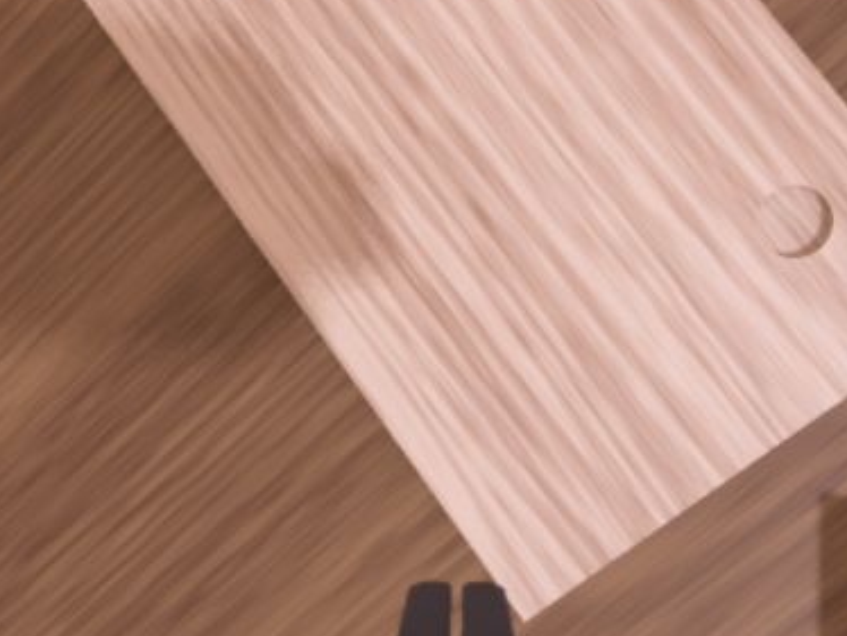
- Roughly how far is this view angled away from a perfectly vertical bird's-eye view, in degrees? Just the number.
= 16
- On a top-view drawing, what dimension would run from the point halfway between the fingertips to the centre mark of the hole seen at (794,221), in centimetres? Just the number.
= 5.9
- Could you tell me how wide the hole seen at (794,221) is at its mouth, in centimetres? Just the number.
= 1.4
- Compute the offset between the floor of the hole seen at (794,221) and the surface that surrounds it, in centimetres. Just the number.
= 0.3
